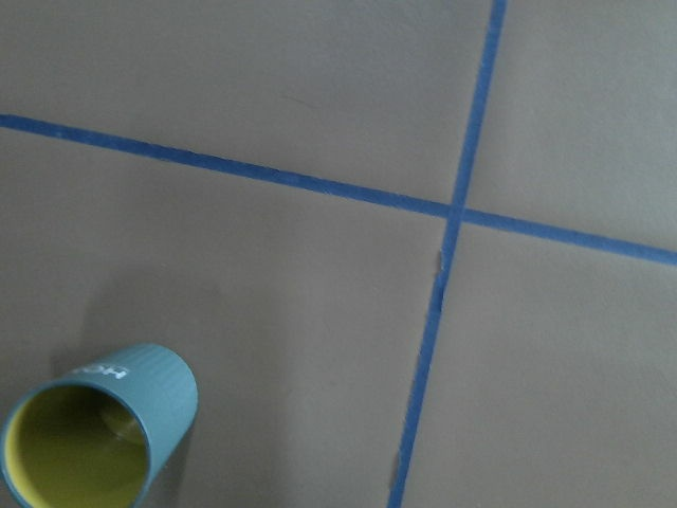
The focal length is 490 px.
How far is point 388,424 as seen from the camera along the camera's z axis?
1.173 feet

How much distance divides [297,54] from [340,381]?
0.774 feet

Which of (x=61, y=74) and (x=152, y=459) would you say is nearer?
(x=152, y=459)

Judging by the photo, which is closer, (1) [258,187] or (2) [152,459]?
(2) [152,459]

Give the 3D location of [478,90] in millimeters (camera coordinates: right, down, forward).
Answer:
(99, -115, 347)

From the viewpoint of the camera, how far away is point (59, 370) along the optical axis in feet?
1.16

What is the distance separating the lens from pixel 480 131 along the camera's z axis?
0.35 metres

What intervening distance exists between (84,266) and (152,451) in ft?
0.49

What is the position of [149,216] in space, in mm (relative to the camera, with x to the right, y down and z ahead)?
(-136, -26, 349)

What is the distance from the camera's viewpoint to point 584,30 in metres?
0.35

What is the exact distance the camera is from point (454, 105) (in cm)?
34.8

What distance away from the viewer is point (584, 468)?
0.36m

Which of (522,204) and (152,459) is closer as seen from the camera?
(152,459)

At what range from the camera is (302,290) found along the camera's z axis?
0.35 metres

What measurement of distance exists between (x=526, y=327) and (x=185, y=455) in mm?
265

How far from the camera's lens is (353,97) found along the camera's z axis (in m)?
0.35

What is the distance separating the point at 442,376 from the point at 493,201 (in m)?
0.13

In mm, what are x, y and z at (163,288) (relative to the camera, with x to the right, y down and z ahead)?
(-127, 26, 352)

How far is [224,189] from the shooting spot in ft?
1.15

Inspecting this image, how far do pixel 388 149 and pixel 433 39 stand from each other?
0.273 feet

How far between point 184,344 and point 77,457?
0.310 ft
